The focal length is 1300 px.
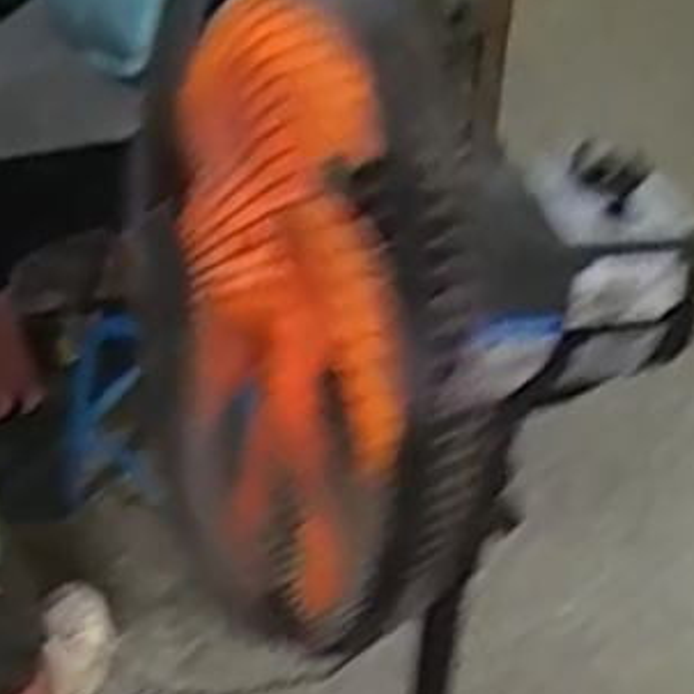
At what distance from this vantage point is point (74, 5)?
138.6 cm

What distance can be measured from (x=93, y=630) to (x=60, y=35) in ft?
2.286

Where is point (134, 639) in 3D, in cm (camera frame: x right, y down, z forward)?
(-27.8, 38.5, 167.0)

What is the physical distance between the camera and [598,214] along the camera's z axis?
2.079 ft

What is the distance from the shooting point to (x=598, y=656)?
1.641m

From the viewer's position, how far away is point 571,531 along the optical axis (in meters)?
1.760

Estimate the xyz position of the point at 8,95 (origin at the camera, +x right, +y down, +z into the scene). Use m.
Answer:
(-0.374, -0.277, 1.443)

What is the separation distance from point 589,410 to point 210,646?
26.72 inches

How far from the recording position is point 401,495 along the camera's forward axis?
48.8cm

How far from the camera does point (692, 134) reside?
193.8cm

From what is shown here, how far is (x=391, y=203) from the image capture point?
1.565ft

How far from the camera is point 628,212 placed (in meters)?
0.634

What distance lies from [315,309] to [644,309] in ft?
0.567

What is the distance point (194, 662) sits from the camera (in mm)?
1658

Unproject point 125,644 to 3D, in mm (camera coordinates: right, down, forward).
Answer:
(-290, 391, 1667)
